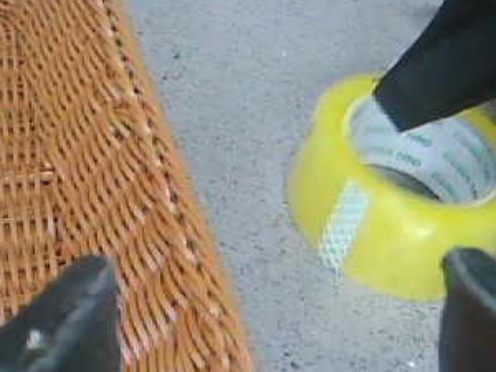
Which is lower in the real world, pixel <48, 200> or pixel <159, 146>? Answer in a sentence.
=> It's pixel <48, 200>.
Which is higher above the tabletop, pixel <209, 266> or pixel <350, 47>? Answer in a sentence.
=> Pixel <209, 266> is higher.
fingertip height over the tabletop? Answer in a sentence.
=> The drop is 18.8 centimeters.
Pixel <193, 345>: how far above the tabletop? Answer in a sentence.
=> Its height is 5.8 centimeters.
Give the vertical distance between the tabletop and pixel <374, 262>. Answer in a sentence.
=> It's 1.9 centimeters up.
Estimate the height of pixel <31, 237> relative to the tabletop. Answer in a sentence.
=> Its height is 1.6 centimeters.
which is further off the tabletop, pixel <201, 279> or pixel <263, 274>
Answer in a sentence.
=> It's pixel <201, 279>.
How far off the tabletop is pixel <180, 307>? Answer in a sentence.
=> Its height is 5.7 centimeters.
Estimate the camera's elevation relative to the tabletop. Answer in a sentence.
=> It's 28.5 centimeters up.
